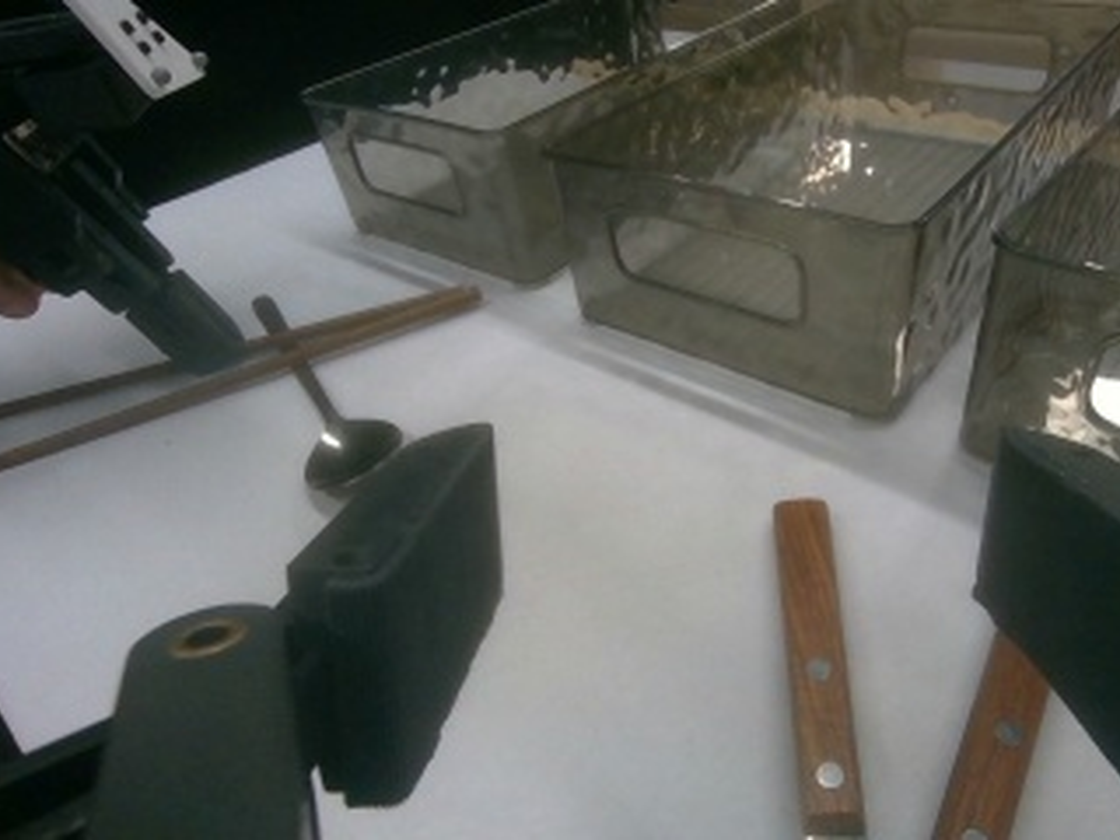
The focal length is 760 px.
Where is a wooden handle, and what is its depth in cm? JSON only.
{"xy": [827, 778], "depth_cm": 16.5}
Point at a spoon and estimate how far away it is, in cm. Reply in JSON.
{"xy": [358, 442], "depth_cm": 27.6}
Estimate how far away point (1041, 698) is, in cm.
17.7
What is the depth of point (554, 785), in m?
0.183
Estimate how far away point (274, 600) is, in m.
0.236
